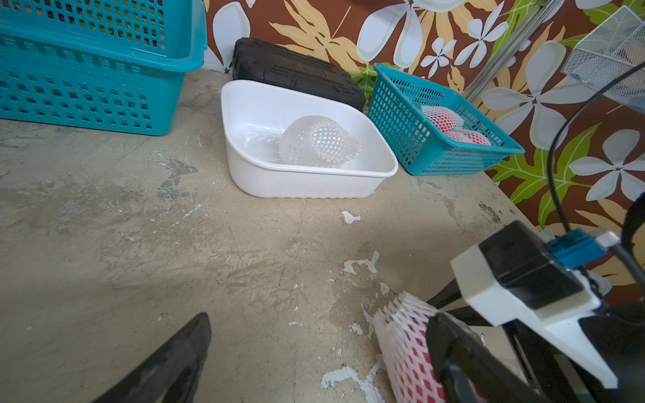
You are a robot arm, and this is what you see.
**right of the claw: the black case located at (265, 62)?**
no

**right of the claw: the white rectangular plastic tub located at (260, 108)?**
no

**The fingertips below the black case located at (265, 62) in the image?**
Yes.

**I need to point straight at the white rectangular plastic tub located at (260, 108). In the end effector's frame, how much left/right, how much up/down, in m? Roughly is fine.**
Go 0.09 m to the left and 0.05 m up.

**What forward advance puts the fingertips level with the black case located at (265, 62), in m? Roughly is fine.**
Roughly 0.36 m.

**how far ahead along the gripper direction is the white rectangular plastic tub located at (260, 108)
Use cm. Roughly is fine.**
30 cm in the pointing direction.

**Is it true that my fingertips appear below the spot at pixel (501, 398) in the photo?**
No.

